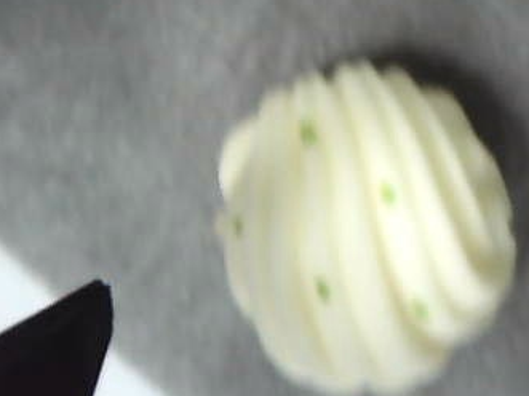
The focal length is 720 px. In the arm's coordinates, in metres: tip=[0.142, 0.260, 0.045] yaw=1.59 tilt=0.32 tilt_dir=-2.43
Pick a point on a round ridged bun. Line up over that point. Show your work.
Round ridged bun: pixel (368, 230)
Where the gripper would land: (370, 303)
Error right in the picture ≈ 0.000 m
Error up in the picture ≈ 0.014 m
Picture right, in the arm's axes = (cos(yaw), sin(yaw)) = (cos(1.59), sin(1.59)) = (-0.019, 1.000)
Picture up, in the arm's axes = (-sin(yaw), cos(yaw)) = (-1.000, -0.019)
Move = error right × picture right + error up × picture up = 0.000 × (-0.019, 1.000) + 0.014 × (-1.000, -0.019) = (-0.014, 0.000) m
New position = tip + move = (0.142, 0.260) + (-0.014, 0.000) = (0.128, 0.260) m
Length of the move = √((-0.014)² + 0.000²) = 0.014 m
Lined up already (within 0.02 m)? 0.014 < 0.02, so yes
